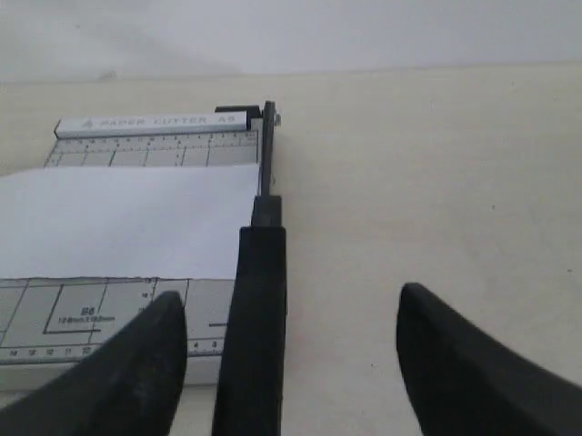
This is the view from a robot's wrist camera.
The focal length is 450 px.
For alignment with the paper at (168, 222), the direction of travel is left.
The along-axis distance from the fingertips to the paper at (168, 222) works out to 7.5 in.
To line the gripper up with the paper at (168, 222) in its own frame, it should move 3.3 in to the left and 2.1 in down.
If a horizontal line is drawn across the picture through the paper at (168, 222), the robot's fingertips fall below it.
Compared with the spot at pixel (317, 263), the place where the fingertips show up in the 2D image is lower.
